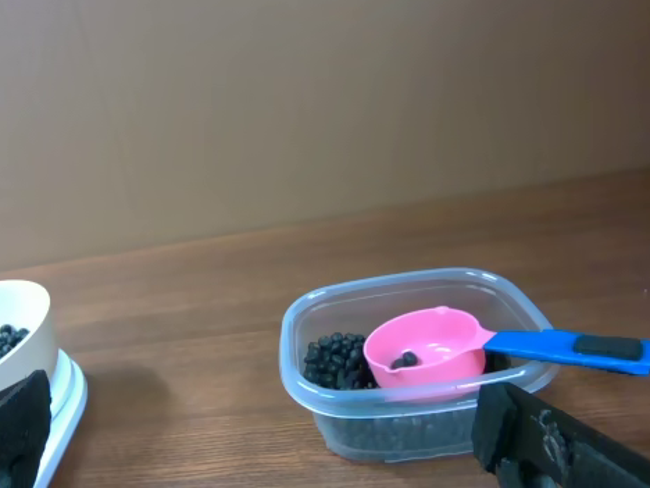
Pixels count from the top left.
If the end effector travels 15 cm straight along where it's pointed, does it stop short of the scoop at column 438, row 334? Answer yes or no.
Yes.
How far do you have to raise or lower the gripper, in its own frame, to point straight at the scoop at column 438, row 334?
12.0 cm down.
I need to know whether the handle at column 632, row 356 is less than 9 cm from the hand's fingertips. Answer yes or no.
No.
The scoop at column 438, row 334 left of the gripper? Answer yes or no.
No.
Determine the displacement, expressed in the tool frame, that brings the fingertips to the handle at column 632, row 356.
16.8 cm right / 6.5 cm down / 9.4 cm forward.
